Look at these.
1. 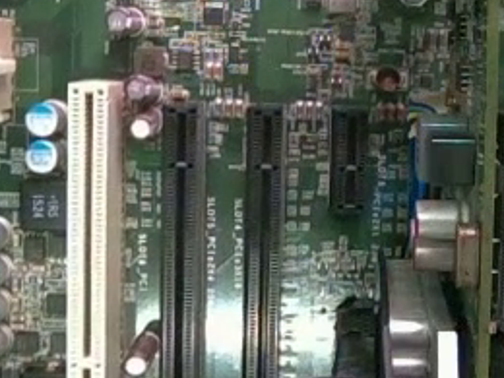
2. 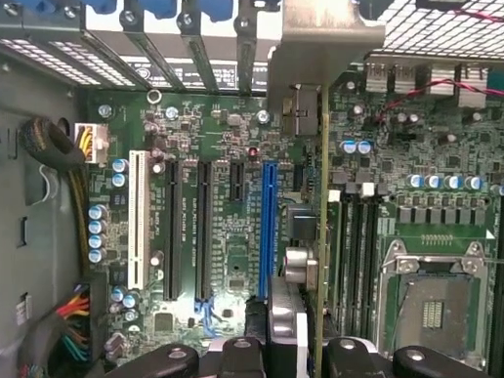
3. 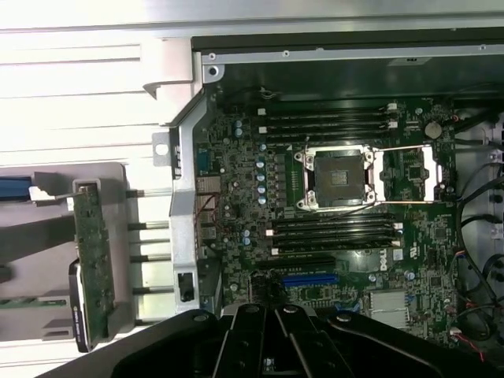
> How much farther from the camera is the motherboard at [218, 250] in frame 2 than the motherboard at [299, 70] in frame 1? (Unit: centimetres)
6.2
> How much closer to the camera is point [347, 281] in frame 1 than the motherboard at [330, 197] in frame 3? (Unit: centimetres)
16.2
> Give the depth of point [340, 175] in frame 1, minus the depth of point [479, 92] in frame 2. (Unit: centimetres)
-3.5
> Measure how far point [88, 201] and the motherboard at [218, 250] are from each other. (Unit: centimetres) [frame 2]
8.8
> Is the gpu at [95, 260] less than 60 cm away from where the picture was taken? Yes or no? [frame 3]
Yes
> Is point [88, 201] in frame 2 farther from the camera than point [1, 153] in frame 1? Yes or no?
Yes
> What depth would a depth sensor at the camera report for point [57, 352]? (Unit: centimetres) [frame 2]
20.5
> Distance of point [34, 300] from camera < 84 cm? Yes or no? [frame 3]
Yes
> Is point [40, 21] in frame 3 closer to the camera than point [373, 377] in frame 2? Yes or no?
No
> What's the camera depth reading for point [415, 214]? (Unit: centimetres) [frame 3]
36.4
